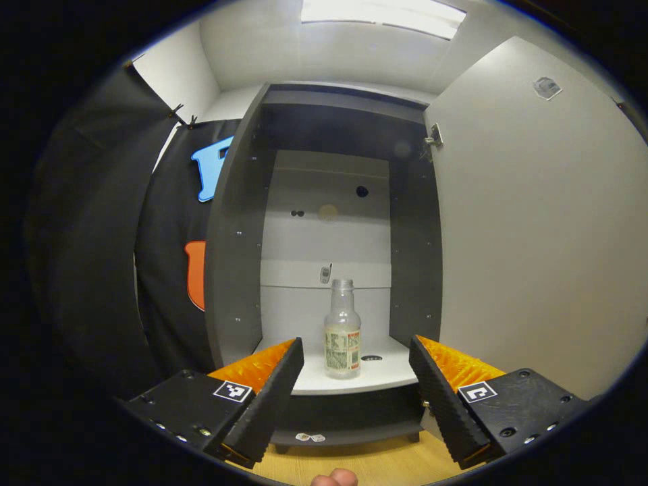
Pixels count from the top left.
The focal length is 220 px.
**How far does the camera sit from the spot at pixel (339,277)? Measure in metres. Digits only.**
0.535

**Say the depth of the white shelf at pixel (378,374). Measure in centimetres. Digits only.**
29.9

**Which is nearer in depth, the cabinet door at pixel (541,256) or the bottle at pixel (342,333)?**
cabinet door

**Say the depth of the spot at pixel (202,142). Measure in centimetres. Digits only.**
79.3

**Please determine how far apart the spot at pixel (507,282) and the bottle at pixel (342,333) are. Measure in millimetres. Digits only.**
242

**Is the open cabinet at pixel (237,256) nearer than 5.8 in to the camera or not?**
no

